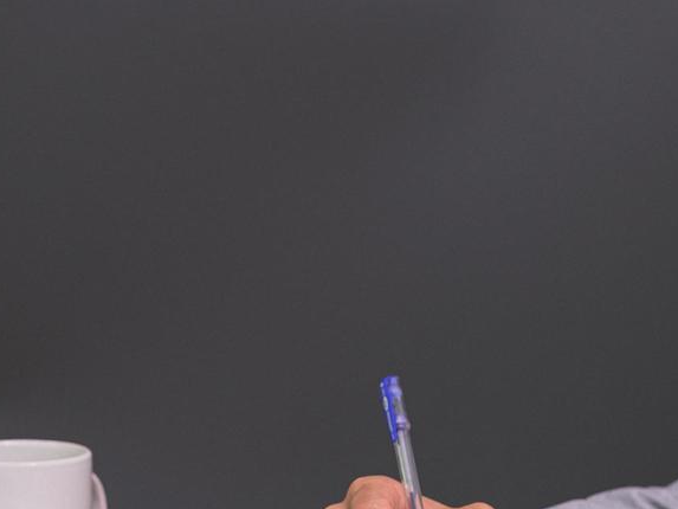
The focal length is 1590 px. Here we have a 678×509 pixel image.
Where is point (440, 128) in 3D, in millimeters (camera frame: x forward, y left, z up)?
(1678, -104, 131)

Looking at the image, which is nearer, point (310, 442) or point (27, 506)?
point (27, 506)

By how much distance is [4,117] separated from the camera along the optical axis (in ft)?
5.02

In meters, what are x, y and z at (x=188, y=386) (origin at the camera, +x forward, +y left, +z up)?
(1.62, 0.15, -0.14)

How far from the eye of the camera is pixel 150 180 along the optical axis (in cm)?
159

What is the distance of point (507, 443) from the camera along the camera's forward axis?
1722mm

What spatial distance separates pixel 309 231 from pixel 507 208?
215 millimetres

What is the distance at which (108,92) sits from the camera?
5.14 ft

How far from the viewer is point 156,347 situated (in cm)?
161

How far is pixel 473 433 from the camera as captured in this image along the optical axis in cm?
171

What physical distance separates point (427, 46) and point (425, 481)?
46 centimetres

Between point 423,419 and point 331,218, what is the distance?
24 cm

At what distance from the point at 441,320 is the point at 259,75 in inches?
12.8

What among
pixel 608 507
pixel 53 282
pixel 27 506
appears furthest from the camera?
pixel 53 282

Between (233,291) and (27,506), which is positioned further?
(233,291)

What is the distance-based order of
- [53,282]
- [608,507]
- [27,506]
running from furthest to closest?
[53,282] → [608,507] → [27,506]

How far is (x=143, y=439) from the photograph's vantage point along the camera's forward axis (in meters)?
1.61

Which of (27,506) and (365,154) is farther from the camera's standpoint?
(365,154)

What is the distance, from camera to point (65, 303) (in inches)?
61.9

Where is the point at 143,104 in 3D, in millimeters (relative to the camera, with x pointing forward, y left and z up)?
(1581, 195, 150)

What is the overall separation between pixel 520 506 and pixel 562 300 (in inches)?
8.9

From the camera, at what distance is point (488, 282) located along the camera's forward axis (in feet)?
5.61

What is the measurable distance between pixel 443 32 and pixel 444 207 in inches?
7.1
